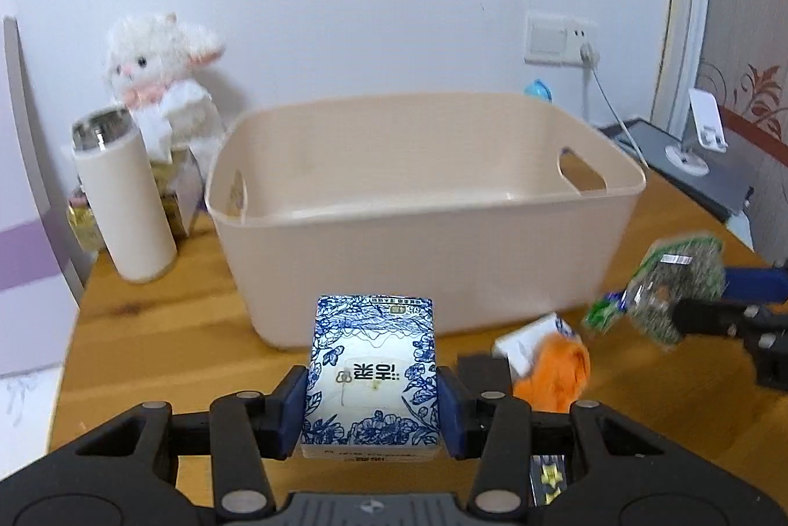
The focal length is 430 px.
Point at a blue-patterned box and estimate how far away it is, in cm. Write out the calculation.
Position in the image: (372, 358)
Endpoints: (308, 378), (435, 378)
Size in pixels = 435 - 308 = 127 px
Real size ≈ 4.2 cm
Distance = focal length * real size / size in pixels = 430 * 4.2 / 127 = 14.2 cm
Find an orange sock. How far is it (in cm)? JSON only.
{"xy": [560, 376], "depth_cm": 23.4}
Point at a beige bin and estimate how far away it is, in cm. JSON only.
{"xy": [456, 218], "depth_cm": 22.6}
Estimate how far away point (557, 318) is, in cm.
29.7
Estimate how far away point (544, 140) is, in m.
0.384
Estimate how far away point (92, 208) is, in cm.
31.5
